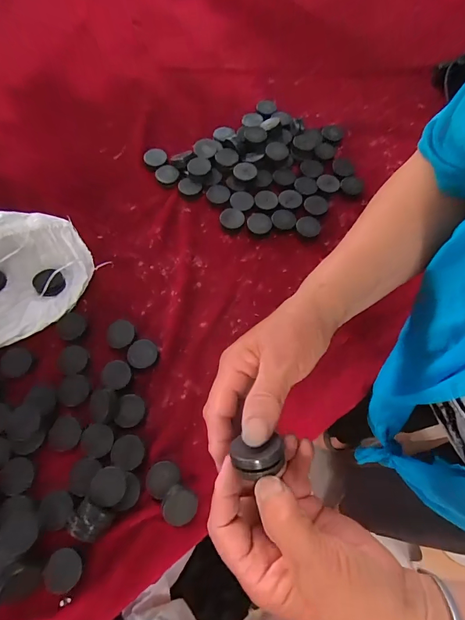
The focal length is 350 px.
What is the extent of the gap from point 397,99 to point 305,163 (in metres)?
0.248

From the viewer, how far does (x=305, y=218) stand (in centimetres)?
47.2

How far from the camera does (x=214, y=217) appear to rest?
1.557ft

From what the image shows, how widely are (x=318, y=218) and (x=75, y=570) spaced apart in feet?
1.536

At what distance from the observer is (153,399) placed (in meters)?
0.376

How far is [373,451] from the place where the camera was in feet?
1.415

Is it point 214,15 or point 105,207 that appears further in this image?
point 214,15

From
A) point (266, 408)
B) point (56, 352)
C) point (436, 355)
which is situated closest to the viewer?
point (266, 408)

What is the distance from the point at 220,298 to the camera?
1.447 ft

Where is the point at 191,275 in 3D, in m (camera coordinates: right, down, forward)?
(-0.053, -0.044, 0.449)

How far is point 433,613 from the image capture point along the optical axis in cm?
18.9

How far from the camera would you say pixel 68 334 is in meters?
0.395

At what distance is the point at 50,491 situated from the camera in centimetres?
33.1

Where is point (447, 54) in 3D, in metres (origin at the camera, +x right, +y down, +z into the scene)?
(0.587, -0.697, 0.948)

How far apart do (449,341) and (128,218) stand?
39.9cm

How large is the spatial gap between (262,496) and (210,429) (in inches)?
2.34

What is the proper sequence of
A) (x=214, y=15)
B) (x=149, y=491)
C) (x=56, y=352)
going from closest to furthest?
(x=149, y=491), (x=56, y=352), (x=214, y=15)

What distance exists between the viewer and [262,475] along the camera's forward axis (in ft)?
0.662

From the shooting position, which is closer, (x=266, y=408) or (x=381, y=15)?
(x=266, y=408)

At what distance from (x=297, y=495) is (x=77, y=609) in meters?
0.237

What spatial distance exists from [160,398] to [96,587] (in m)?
0.172

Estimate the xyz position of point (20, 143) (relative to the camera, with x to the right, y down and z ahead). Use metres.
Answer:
(-0.325, -0.254, 0.531)

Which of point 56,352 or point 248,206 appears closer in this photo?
point 56,352
